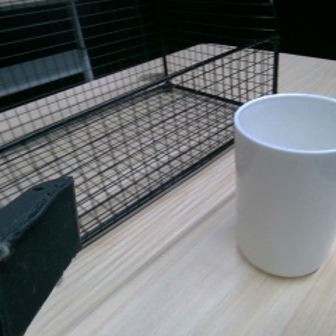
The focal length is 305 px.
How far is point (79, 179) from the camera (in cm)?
30.1
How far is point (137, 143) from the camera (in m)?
0.353
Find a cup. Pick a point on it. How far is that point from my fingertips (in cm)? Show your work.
Where the fingertips would meet: at (217, 188), depth ≈ 11.4 cm
Cup: at (300, 182), depth ≈ 14.9 cm
Ahead = object depth - fingertip depth = 14.9 - 11.4 = 3.5 cm
Right of the fingertips ≈ 4.4 cm
Down from the fingertips ≈ 0.0 cm
Straight-line distance = sqrt(ahead^2 + right^2 + down^2) = sqrt(3.5^2 + 4.4^2 + 0.0^2) = 5.6 cm
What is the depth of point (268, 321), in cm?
17.7
